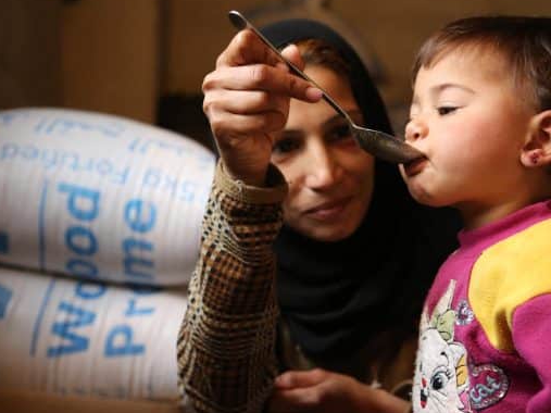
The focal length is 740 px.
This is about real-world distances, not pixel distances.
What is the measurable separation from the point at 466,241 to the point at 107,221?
598 millimetres

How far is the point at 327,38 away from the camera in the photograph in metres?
1.00

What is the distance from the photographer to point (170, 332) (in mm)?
1137

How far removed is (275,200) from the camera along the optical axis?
0.74 metres

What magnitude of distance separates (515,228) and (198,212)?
56 centimetres

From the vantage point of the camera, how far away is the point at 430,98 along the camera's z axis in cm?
70

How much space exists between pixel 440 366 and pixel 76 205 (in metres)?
0.66

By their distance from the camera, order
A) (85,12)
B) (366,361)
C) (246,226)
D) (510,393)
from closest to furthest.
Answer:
(510,393), (246,226), (366,361), (85,12)

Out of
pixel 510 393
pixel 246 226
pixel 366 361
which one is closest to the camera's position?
pixel 510 393

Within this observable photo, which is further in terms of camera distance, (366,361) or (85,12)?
(85,12)

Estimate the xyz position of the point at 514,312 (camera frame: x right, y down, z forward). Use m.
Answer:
(0.19, 0.08, 0.57)

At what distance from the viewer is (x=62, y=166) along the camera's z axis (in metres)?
1.13

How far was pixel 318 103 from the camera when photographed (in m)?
0.91

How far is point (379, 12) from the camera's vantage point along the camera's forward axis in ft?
6.51

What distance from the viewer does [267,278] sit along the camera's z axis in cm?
81

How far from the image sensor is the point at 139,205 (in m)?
1.12

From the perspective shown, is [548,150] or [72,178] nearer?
[548,150]

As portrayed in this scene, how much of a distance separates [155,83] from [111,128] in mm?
740

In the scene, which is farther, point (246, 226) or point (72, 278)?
point (72, 278)

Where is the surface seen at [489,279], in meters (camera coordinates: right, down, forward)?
(0.18, 0.06, 0.62)

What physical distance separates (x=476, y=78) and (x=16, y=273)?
826 mm

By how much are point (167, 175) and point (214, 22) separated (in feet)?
3.16

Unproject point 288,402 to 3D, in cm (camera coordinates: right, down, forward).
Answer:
(2, 25, 95)
